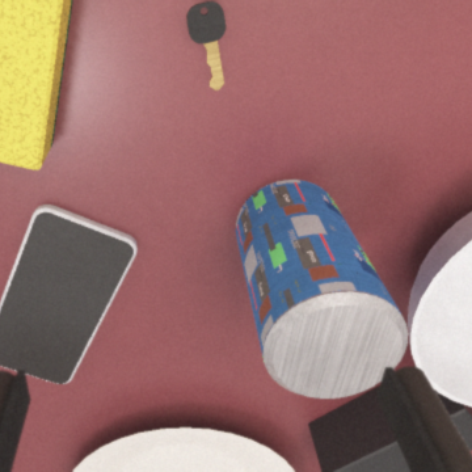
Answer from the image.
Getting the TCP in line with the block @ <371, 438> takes 149 mm to the right and 238 mm down.
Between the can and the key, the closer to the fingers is the can.
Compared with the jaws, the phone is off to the left.
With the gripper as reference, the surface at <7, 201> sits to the left.
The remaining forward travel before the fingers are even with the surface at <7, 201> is 207 mm.
